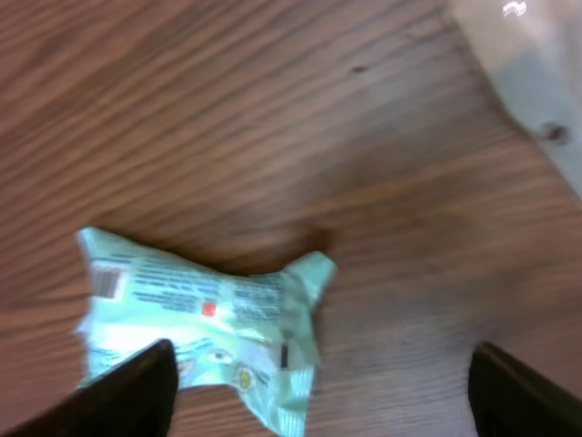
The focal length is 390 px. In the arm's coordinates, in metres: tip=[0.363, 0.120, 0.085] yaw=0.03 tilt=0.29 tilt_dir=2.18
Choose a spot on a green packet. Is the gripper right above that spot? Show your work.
Green packet: at (234, 319)
Where the gripper would land: (354, 252)
Gap right in the image ≈ -0.047 m
Gap up in the image ≈ -0.023 m
Image right, in the arm's axes = (cos(yaw), sin(yaw)) = (cos(0.03), sin(0.03)) = (1.000, 0.030)
Image up, in the arm's axes = (-sin(yaw), cos(yaw)) = (-0.030, 1.000)
Move = gap right × image right + gap up × image up = -0.047 × (1.000, 0.030) + (-0.023) × (-0.030, 1.000) = (-0.046, -0.024) m
New position = tip + move = (0.363, 0.120) + (-0.046, -0.024) = (0.317, 0.096) m
Distance to move = √((-0.046)² + (-0.024)²) = 0.052 m
Lined up (within 0.02 m)? 0.052 ≥ 0.02, so no
